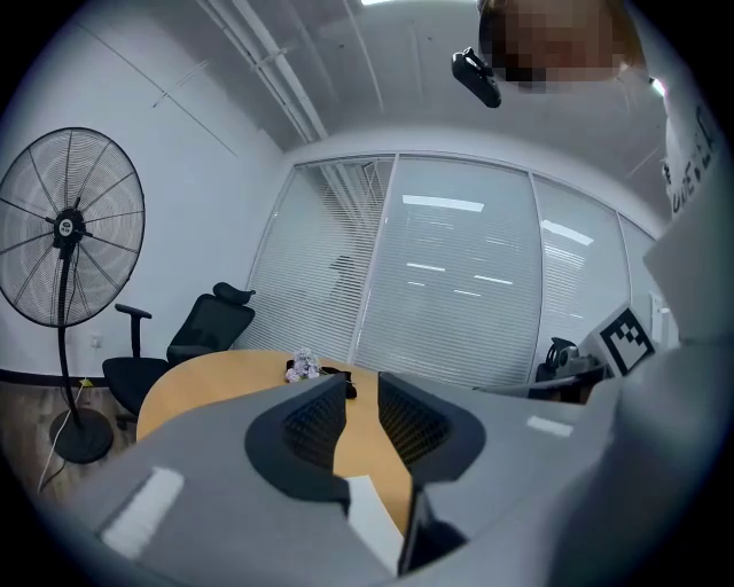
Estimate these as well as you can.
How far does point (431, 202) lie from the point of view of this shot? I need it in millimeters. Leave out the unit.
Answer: 1089
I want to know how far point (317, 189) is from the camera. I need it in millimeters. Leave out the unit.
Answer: 1417
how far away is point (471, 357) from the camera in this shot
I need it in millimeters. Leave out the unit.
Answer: 847
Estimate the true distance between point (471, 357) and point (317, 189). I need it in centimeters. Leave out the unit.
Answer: 174.9
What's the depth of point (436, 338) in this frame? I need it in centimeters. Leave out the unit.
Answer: 92.7
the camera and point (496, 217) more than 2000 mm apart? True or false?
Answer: False
